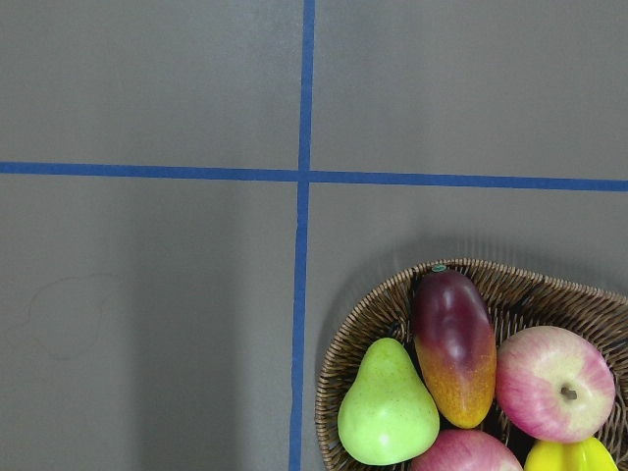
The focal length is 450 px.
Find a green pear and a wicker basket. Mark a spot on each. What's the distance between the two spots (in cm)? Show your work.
Green pear: at (389, 421), depth ≈ 32.0 cm
Wicker basket: at (522, 298), depth ≈ 37.2 cm
Difference in the image plane ≈ 14.2 cm
Depth difference = 37.2 − 32.0 = 5.2 cm
Distance = √(difference in the image plane² + depth difference²) = √(14.2² + 5.2²) = 15.1 cm
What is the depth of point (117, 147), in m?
0.394
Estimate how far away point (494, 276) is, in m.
0.360
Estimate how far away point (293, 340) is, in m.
0.392
